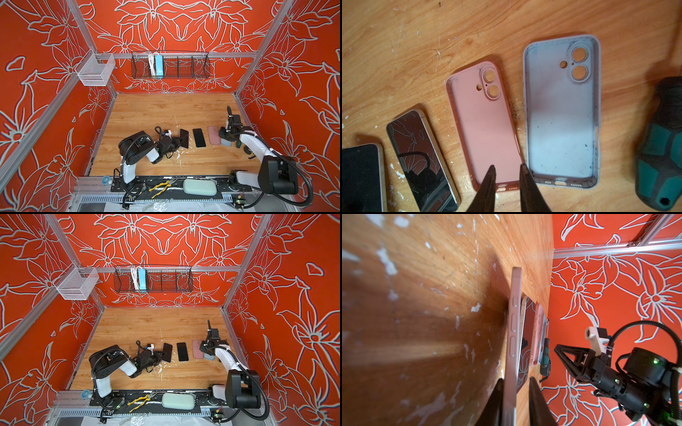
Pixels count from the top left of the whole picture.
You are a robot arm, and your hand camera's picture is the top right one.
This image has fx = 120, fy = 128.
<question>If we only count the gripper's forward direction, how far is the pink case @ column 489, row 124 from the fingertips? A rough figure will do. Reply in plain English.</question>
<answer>The along-axis distance from the fingertips to the pink case @ column 489, row 124 works out to 6 centimetres.</answer>
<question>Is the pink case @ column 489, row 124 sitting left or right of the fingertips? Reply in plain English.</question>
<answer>To line up with the pink case @ column 489, row 124, the gripper must shift left.</answer>
